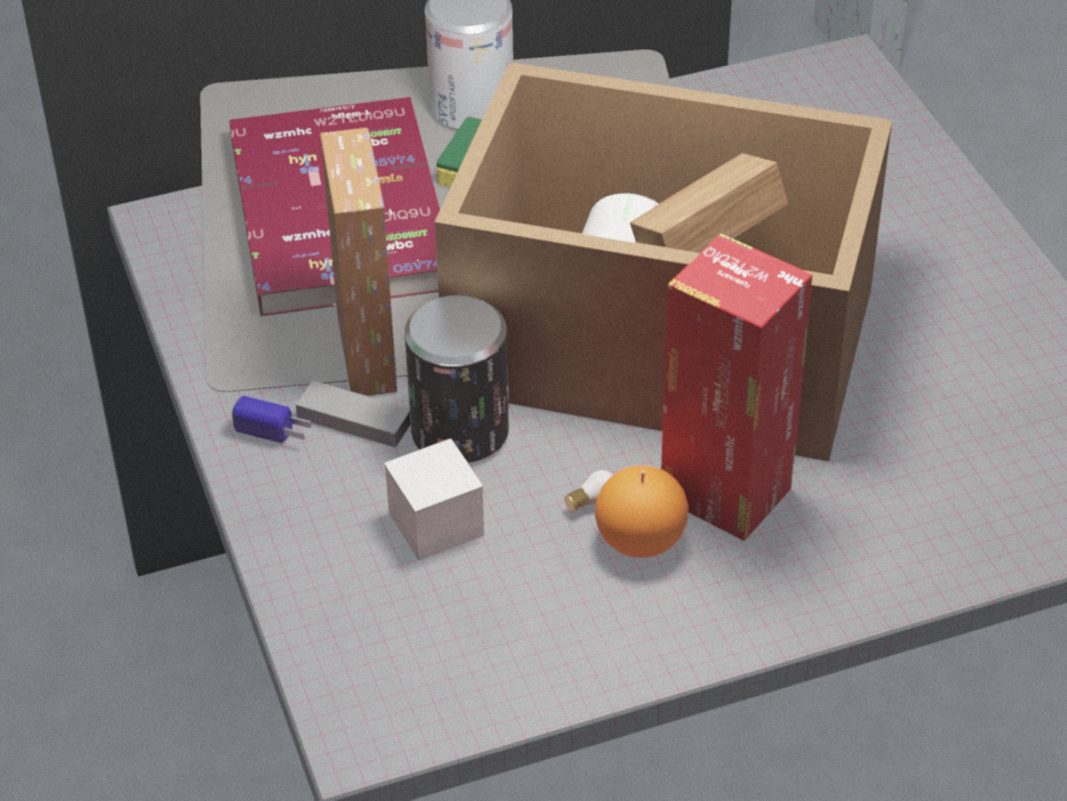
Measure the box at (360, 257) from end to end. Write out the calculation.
Physical span ≈ 20.6 cm
Opposite edges: (348, 130), (373, 394)
Span in pixels = sqrt((373 - 348)^2 + (394 - 130)^2) = 265 px
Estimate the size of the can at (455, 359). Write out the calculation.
Physical span ≈ 11.4 cm
Opposite edges: (454, 295), (458, 450)
Span in pixels = sqrt((458 - 454)^2 + (450 - 295)^2) = 155 px
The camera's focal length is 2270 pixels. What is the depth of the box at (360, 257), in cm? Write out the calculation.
Distance from the camera = focal length * physical span / span in pixels = 2270 * 20.6 / 265 = 176.5 cm
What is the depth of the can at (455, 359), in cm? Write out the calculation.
Distance from the camera = focal length * physical span / span in pixels = 2270 * 11.4 / 155 = 167.0 cm
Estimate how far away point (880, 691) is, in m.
2.554
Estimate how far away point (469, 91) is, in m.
1.948
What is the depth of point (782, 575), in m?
1.613
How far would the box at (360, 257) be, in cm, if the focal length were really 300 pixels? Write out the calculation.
Distance from the camera = focal length * physical span / span in pixels = 300 * 20.6 / 265 = 23.3 cm
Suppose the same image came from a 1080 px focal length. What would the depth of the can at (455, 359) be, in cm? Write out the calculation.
Distance from the camera = focal length * physical span / span in pixels = 1080 * 11.4 / 155 = 79.4 cm
